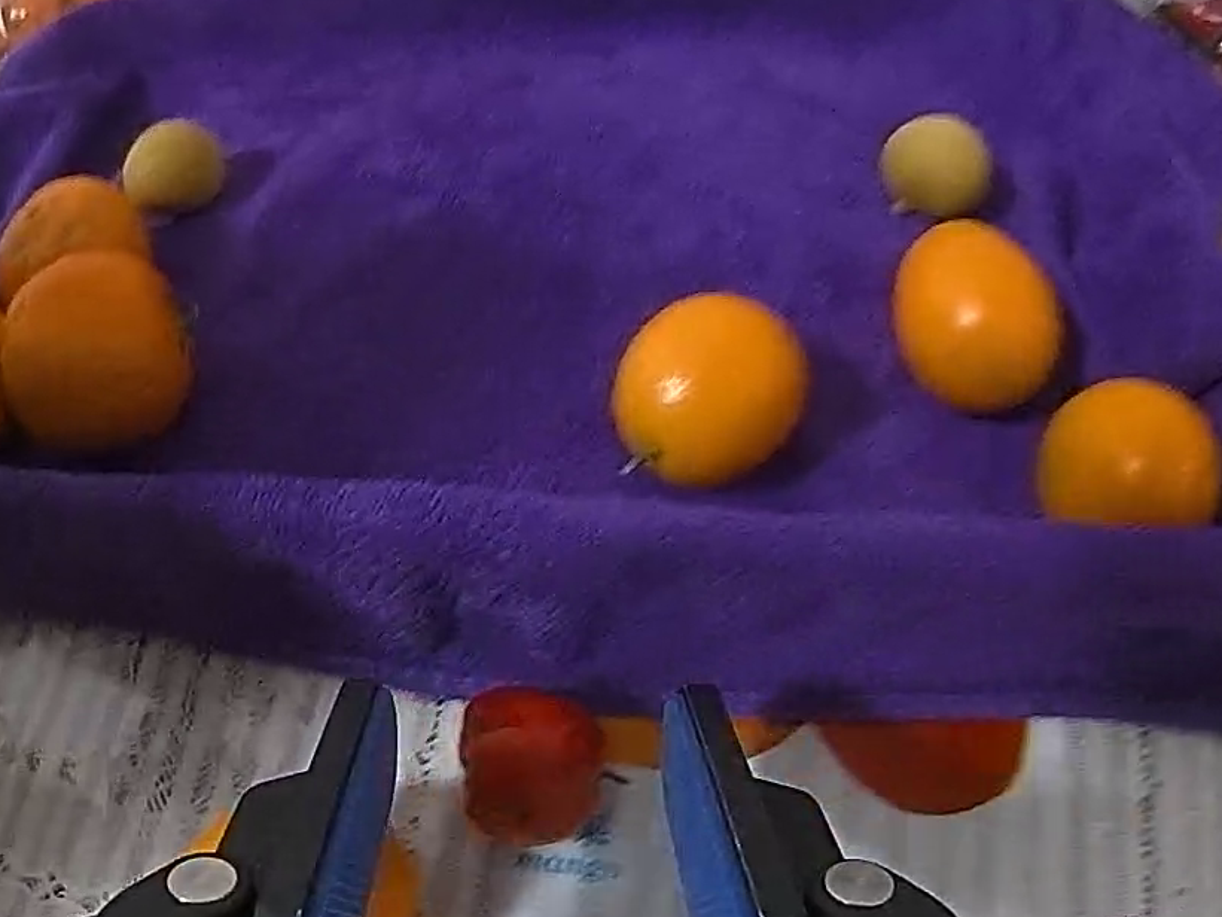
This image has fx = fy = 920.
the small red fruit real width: 20mm
